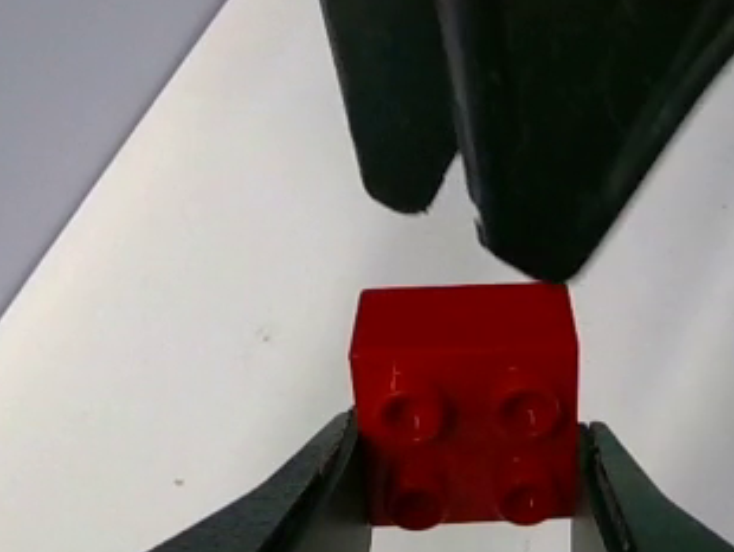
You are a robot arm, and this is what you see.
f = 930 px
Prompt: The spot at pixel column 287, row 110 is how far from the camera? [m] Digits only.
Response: 0.546

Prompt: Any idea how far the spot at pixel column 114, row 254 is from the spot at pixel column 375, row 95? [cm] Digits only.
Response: 38.1

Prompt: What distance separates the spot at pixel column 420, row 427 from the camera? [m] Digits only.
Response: 0.128

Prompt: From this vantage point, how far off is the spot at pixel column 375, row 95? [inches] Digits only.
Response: 6.9

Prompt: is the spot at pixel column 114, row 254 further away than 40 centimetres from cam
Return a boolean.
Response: True

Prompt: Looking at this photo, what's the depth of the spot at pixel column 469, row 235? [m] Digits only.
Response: 0.477

